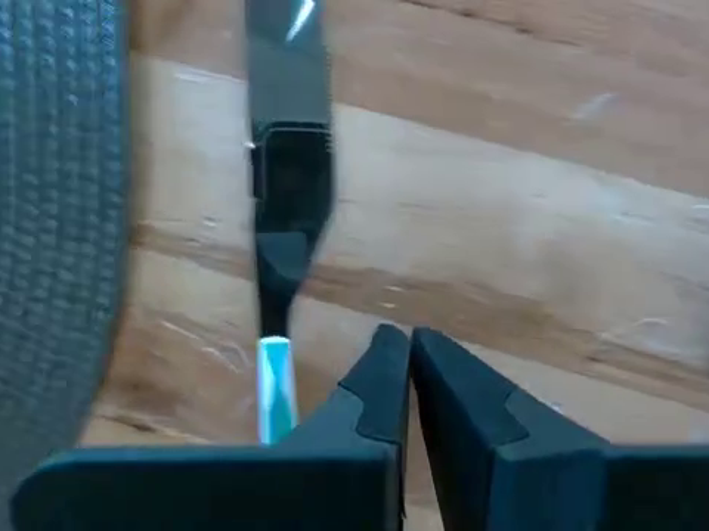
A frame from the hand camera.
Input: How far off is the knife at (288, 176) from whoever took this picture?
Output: 10.6 centimeters.
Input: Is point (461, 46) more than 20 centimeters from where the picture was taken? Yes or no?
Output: No.
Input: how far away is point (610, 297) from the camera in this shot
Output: 10.2 centimeters.
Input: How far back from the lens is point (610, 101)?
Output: 9.5 centimeters.
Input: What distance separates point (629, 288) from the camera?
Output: 10.1 centimeters.
